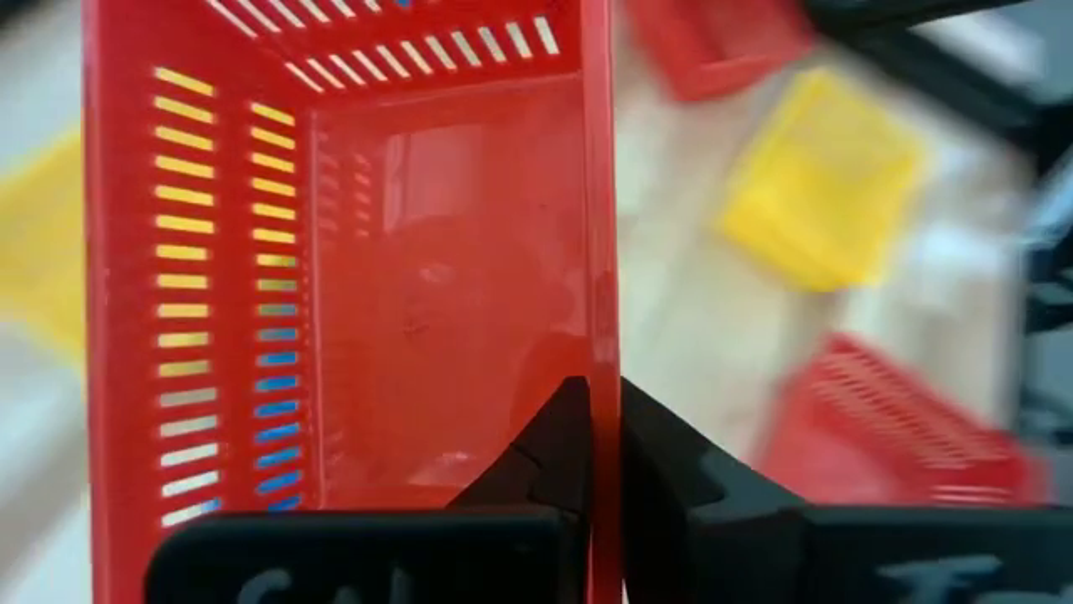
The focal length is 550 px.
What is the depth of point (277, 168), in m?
0.165
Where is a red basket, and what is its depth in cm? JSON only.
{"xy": [347, 148], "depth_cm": 17.5}
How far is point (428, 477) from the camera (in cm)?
16.3
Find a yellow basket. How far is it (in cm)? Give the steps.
Location: (825, 178)
Edges: (756, 137), (896, 232)
Span in pixels = sqrt((896 - 756)**2 + (232 - 137)**2) = 169 px
Physical span ~ 13.7 cm
Distance = focal length * physical span / span in pixels = 550 * 13.7 / 169 = 44.6 cm
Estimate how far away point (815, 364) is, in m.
0.358
